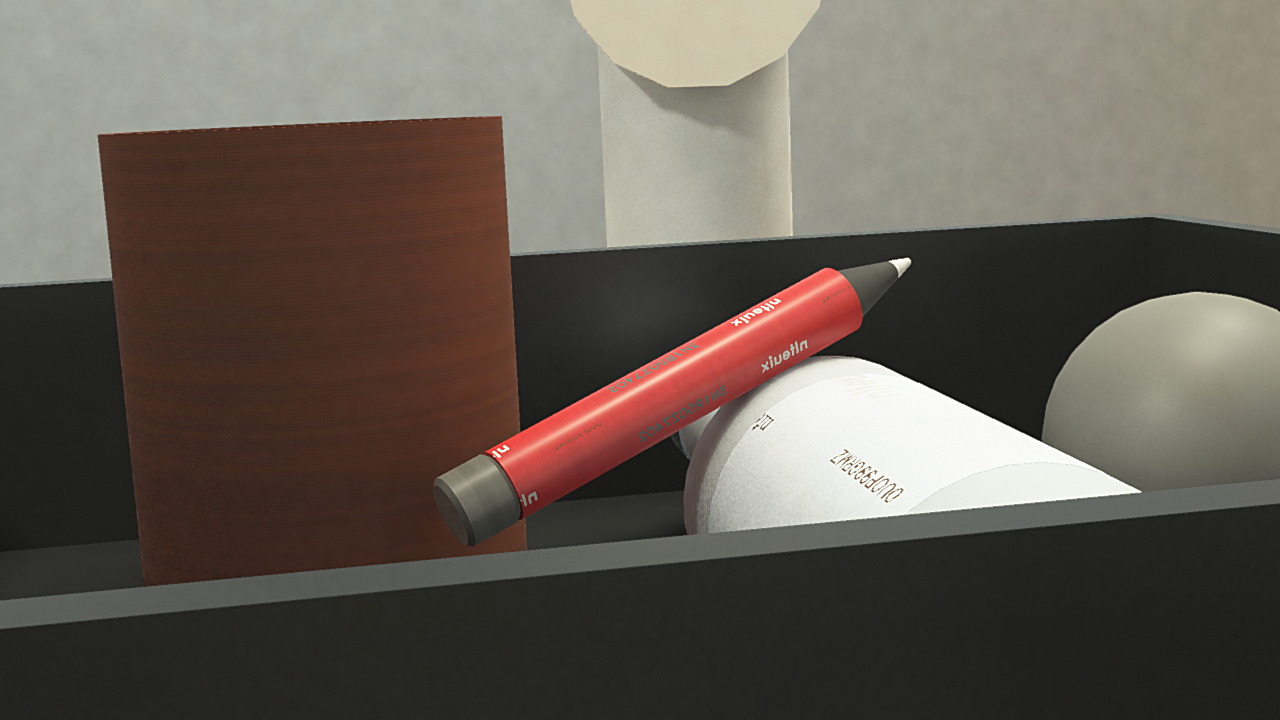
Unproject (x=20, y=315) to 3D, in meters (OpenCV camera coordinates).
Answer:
(-0.165, -0.012, 0.401)

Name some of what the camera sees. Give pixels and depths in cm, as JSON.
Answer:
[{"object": "mug", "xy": [309, 338], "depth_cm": 28.2}]

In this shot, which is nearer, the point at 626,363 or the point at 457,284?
the point at 457,284

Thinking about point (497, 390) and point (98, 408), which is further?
point (98, 408)

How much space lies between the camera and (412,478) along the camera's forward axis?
0.293m

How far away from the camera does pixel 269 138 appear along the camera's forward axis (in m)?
0.275

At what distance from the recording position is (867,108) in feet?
11.842

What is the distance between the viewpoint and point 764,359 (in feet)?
0.973

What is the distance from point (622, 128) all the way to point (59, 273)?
3.040m

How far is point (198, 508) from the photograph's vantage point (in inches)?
11.47

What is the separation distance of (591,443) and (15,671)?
15.9 cm

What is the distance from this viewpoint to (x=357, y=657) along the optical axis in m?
0.133

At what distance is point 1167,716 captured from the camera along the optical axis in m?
0.149

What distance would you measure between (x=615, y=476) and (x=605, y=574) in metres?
0.303

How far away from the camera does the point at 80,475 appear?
1.348 ft

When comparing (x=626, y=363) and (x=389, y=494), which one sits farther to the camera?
(x=626, y=363)

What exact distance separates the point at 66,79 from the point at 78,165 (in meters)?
0.183

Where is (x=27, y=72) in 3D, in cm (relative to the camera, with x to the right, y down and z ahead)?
(-130.0, -61.0, 320.0)
